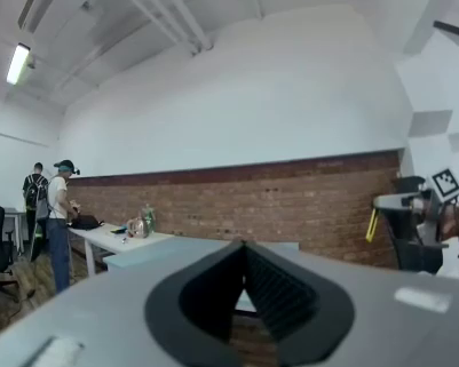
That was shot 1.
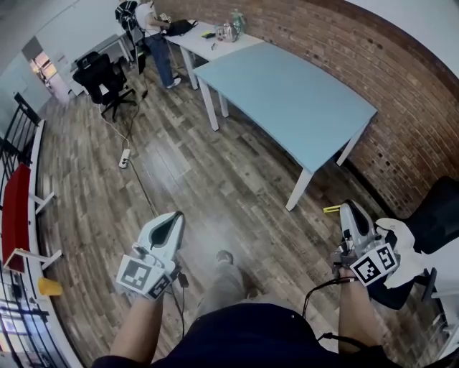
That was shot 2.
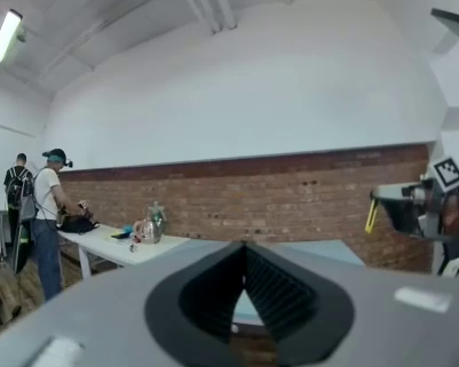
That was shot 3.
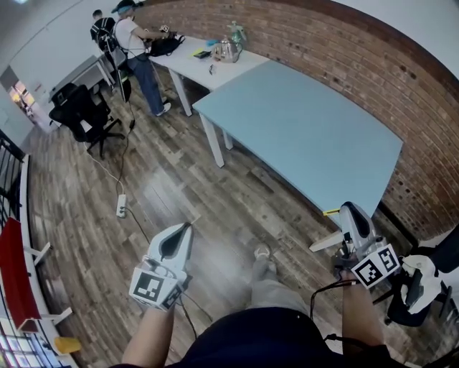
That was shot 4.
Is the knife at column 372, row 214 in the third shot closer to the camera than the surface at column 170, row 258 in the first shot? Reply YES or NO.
NO
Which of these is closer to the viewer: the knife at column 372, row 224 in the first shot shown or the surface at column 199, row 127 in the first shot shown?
knife at column 372, row 224 in the first shot shown
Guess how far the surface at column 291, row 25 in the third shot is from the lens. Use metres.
1.12
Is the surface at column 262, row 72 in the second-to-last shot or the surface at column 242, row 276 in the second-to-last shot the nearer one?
surface at column 242, row 276 in the second-to-last shot
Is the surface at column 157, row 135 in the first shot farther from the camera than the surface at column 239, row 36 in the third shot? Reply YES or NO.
YES
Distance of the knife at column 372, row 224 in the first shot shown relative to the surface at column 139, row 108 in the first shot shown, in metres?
2.33
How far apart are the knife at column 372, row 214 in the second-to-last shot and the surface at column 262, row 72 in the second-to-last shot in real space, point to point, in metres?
1.30
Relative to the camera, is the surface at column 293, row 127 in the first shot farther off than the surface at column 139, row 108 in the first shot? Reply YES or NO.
NO
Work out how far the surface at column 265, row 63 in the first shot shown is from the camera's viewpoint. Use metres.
1.32
